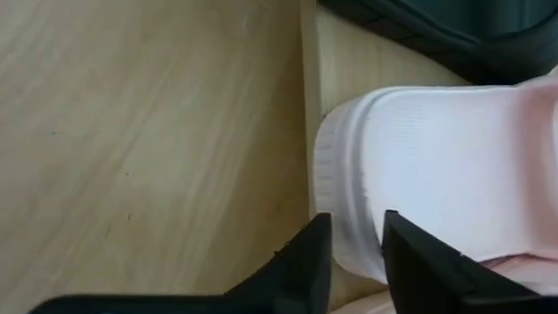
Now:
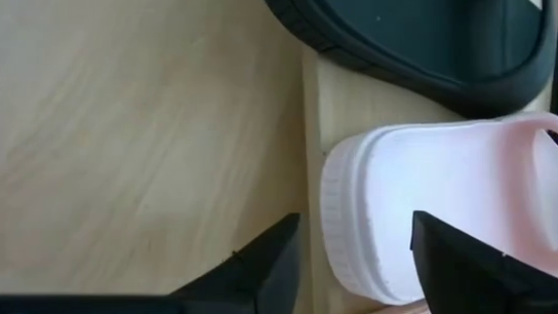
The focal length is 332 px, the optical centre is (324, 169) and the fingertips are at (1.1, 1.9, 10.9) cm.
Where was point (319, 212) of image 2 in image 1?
[313, 183]
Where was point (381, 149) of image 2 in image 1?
[381, 111]
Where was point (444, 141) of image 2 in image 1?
[455, 106]
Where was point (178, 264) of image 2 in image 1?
[163, 243]
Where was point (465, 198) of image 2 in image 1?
[477, 171]
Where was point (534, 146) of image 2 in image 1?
[554, 115]
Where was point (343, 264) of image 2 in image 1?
[340, 239]
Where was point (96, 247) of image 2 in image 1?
[68, 222]
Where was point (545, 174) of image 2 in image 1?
out of view
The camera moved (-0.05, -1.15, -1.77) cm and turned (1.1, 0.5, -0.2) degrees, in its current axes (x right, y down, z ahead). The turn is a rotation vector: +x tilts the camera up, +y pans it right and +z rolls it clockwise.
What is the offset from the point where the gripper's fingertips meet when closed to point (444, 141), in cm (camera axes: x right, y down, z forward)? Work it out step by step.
Same point in image 1: (455, 106)
Lens distortion: small
Without the rotation = (455, 106) rotated by (-1.1, -0.5, 0.2) degrees = (451, 113)
Disparity in y = 113 - 141 = -28 px
Pixels from centre = 113 - 169 = -56 px
Depth = (focal length · move down - pixels from centre · move ahead) / disparity = (332 · (-1.15) - (-56) · (-1.77)) / (-28) = (-381.8 - 99.12) / (-28) = -480.92 / (-28) = 17.2 cm
Right of the camera = (x - centre x) · depth / focal length = (444 - 324) · 17.2 / 332 = 6.2 cm
Down from the camera = (y - centre y) · depth / focal length = (141 - 169) · 17.2 / 332 = -1.5 cm
From the fingertips = (right, down, depth) - fingertips = (6.2, -1.5, 17.2) - (1.1, 1.9, 10.9) = (5.1, -3.4, 6.3) cm
Would the fingertips close on that exact spot? no
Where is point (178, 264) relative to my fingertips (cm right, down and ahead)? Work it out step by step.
Same point in image 1: (163, 243)
Lens distortion: small
Without the rotation = (163, 243) rotated by (-1.1, -0.5, 0.2) degrees = (158, 249)
Disparity in x = 158 - 178 = -20 px
Pixels from centre = 158 - 324 = -166 px
Depth = (focal length · move right - pixels from centre · move ahead) / disparity = (332 · (-0.05) - (-166) · (-1.77)) / (-20) = (-16.6 - 293.82) / (-20) = -310.42 / (-20) = 15.5 cm
Right of the camera = (x - centre x) · depth / focal length = (178 - 324) · 15.5 / 332 = -6.8 cm
Down from the camera = (y - centre y) · depth / focal length = (264 - 169) · 15.5 / 332 = 4.4 cm
From the fingertips = (right, down, depth) - fingertips = (-6.8, 4.4, 15.5) - (1.1, 1.9, 10.9) = (-7.9, 2.5, 4.6) cm
Would the fingertips close on that exact spot? no
